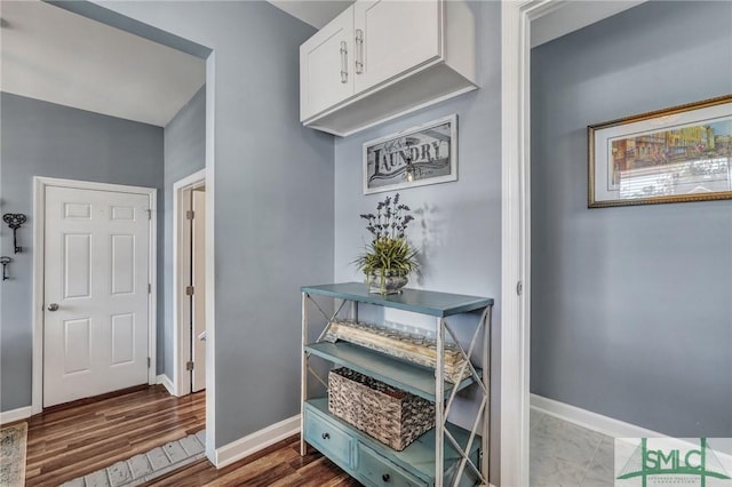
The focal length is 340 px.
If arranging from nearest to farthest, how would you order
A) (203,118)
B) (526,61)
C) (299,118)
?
(526,61)
(299,118)
(203,118)

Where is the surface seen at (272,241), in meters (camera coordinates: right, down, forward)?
(-0.61, -0.01, 2.21)

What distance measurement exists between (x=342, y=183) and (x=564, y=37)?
1.88 metres

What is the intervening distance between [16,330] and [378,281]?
10.1 ft

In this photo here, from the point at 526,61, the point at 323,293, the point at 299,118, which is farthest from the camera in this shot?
the point at 299,118

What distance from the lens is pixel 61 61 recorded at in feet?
7.98

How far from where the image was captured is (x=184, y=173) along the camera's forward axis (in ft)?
10.2

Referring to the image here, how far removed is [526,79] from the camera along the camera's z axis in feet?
5.14

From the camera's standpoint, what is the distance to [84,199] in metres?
3.08

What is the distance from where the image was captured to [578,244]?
2.37 m

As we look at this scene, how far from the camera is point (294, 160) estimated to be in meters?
2.31

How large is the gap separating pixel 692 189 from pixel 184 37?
116 inches

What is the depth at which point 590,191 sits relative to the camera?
2.30 m

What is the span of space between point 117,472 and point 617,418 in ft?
10.1

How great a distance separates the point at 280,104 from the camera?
2252 mm

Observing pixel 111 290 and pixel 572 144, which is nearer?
pixel 572 144

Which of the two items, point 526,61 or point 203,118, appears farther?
point 203,118

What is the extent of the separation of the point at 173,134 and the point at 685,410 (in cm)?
450

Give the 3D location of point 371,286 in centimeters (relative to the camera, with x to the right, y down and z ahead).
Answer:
(3, 24, 189)

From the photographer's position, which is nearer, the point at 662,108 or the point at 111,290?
the point at 662,108

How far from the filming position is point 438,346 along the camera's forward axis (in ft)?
4.49

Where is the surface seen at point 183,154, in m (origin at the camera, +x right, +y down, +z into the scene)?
(-1.69, -0.82, 3.14)

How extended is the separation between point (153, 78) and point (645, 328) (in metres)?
3.90
